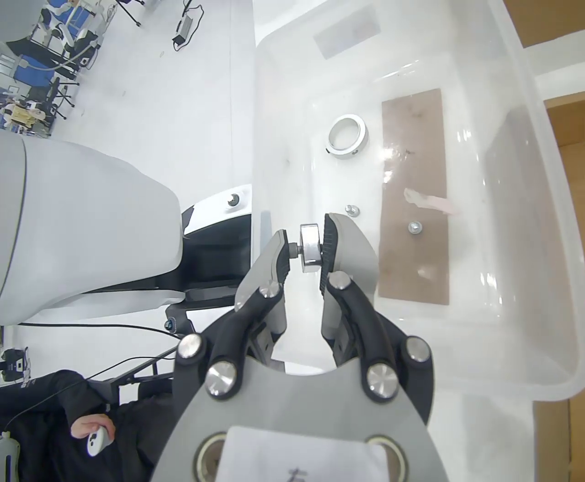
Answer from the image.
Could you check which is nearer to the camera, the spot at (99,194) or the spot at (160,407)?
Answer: The spot at (99,194).
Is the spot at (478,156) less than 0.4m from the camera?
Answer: Yes.
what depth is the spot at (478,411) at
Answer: Around 0.173m.
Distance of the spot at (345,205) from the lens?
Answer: Around 0.250m.
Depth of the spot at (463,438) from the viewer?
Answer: Around 0.175m.
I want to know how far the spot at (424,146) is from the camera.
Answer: Around 0.220m.
